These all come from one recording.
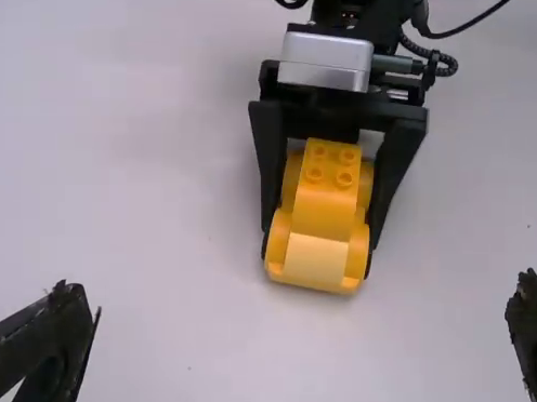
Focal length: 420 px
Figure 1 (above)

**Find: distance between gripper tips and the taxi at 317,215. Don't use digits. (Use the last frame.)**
Fourteen centimetres

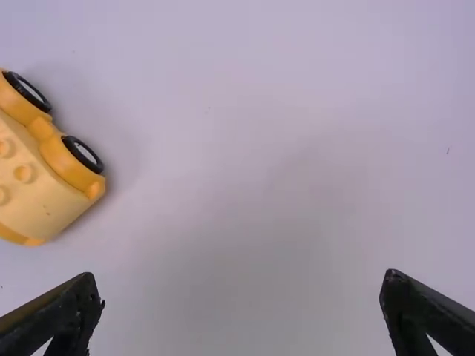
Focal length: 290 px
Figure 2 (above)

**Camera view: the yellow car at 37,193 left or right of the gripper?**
Left

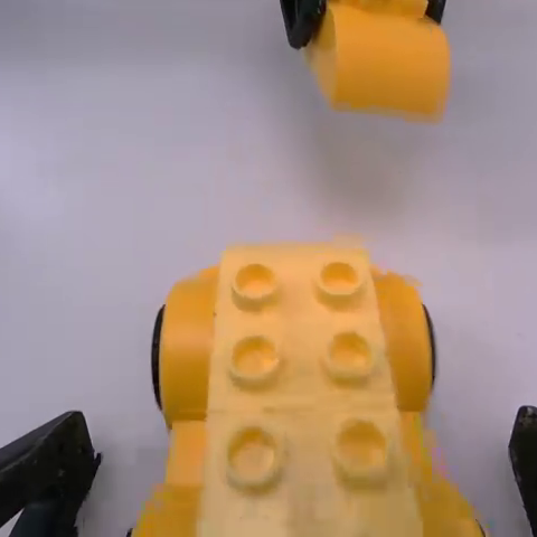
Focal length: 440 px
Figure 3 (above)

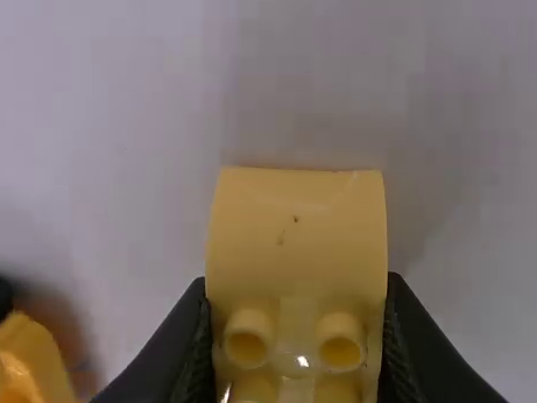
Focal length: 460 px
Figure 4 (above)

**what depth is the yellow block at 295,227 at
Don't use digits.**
Eight centimetres

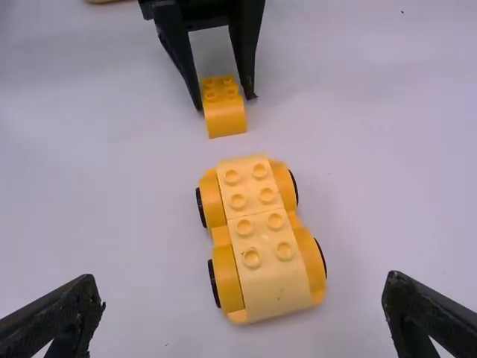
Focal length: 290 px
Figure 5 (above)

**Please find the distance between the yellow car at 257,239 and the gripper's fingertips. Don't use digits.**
Five centimetres

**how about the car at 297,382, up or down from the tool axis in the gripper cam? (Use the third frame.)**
Up

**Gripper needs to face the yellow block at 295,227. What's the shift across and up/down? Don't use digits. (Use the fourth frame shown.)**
Left by zero centimetres, up by two centimetres

